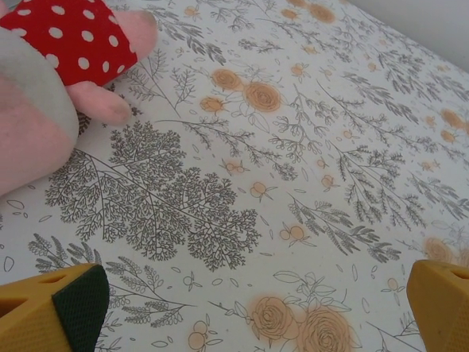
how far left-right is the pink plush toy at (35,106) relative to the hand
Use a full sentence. The lateral move that lines the hand up with the pink plush toy at (35,106) is 12.6 cm left.
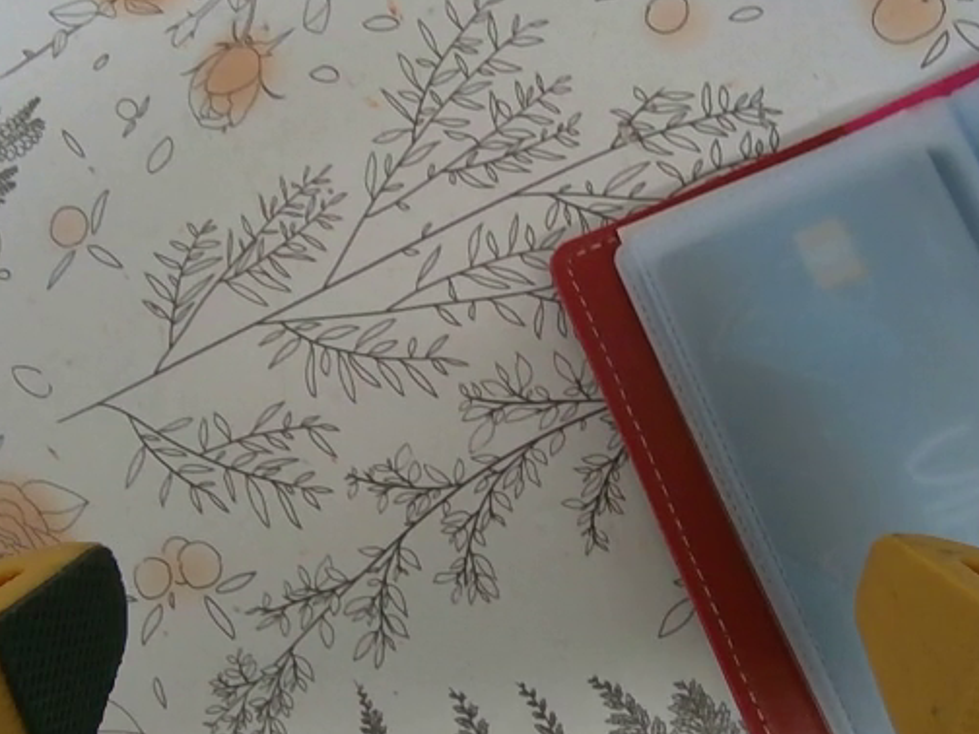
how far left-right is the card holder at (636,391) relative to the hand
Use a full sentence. The lateral move that lines the hand up with the card holder at (636,391) is 2.7 cm right.
